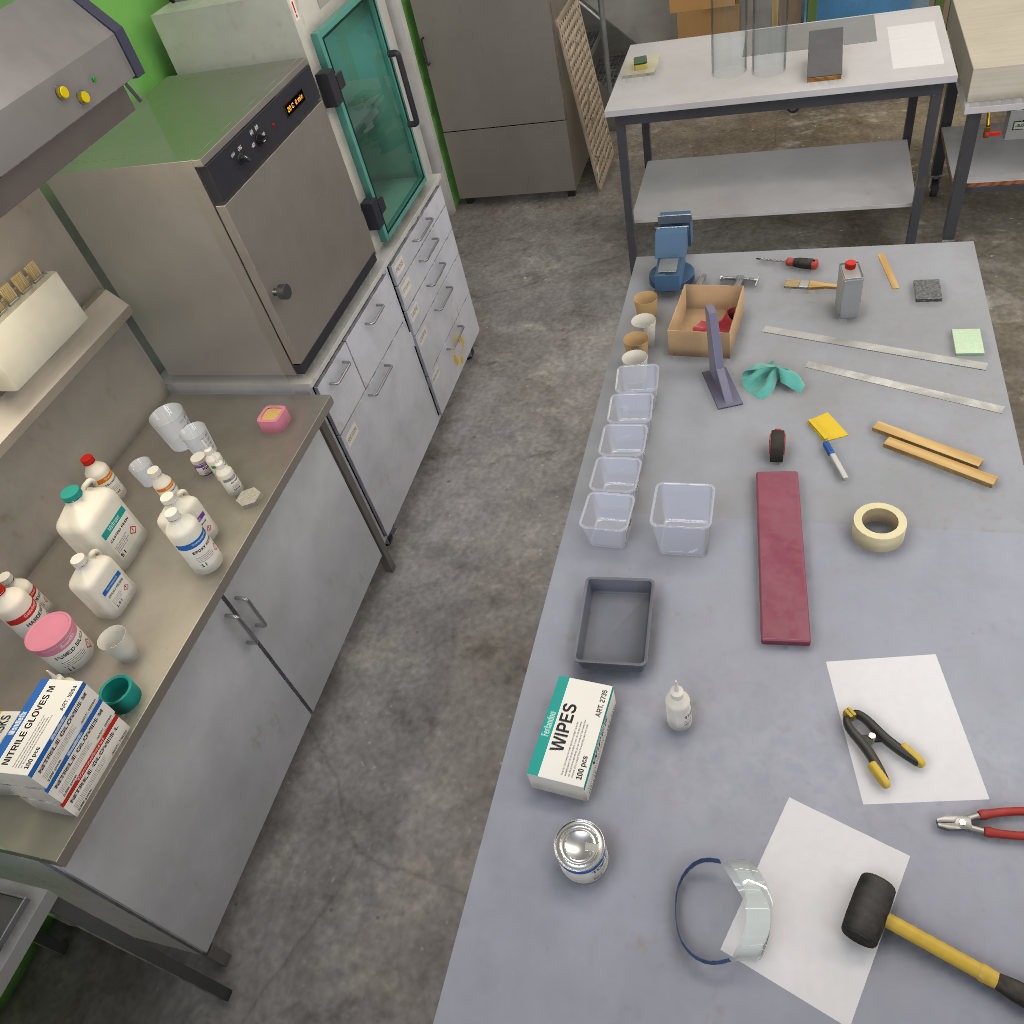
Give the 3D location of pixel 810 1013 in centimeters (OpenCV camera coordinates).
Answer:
(46.5, 78.1, 124.9)

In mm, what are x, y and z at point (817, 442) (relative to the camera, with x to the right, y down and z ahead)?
(782, -178, 2054)

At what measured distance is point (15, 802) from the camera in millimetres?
1835

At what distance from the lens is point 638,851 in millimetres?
1463

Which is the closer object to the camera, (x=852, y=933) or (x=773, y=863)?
(x=852, y=933)

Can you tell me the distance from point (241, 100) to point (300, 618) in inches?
63.82

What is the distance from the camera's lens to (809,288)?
8.160 feet

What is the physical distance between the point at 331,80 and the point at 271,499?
4.787 feet

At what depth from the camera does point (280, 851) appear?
260.4 centimetres

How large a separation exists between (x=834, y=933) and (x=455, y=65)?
4.864m

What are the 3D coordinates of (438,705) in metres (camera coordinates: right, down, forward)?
(-0.262, 0.689, 2.855)

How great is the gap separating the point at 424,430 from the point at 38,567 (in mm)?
1640

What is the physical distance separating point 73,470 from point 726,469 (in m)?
1.959

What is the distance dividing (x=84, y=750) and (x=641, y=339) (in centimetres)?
180.4

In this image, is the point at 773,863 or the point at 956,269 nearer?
the point at 773,863

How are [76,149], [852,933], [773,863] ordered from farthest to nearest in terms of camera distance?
1. [76,149]
2. [773,863]
3. [852,933]

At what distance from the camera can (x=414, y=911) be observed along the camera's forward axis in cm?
239.5

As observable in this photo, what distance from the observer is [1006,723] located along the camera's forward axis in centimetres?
148.7

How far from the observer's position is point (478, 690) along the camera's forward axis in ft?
9.397

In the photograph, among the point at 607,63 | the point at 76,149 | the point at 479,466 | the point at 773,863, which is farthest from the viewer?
the point at 607,63

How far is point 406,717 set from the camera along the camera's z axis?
9.344 feet

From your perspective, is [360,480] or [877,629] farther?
[360,480]

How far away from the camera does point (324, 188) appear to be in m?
2.725
